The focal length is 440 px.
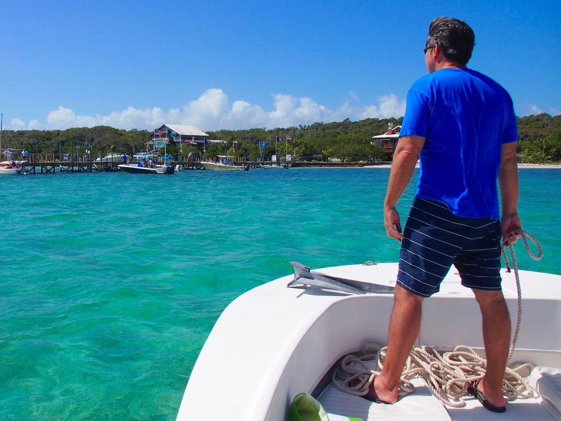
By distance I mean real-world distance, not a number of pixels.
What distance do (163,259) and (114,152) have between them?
250ft

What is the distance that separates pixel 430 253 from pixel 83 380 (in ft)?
8.68

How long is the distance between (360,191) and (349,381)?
905 inches

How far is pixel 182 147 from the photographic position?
78062 mm

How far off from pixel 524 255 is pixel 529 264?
53 centimetres

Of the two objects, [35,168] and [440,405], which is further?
[35,168]

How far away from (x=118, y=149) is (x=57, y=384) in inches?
3198

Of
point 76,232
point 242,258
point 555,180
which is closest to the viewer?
point 242,258

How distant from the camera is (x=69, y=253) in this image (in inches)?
289

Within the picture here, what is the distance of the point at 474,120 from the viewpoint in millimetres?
1639

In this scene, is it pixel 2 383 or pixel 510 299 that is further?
pixel 2 383

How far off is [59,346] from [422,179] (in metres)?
3.32

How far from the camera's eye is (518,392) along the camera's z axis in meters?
1.95

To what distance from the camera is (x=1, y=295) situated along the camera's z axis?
5.00m

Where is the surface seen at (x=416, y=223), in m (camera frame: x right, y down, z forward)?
(0.53, 0.05, 1.71)

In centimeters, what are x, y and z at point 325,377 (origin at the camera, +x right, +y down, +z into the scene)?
(20, 75, 198)

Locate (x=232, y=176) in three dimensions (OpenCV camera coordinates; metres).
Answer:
(-5.06, -3.56, 46.94)

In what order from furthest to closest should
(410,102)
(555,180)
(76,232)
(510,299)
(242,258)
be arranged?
(555,180), (76,232), (242,258), (510,299), (410,102)

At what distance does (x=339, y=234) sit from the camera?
9680 mm

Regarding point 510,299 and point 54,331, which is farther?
point 54,331

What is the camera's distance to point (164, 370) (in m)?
3.27

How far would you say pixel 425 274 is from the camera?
5.45 ft

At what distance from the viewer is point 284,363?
138cm
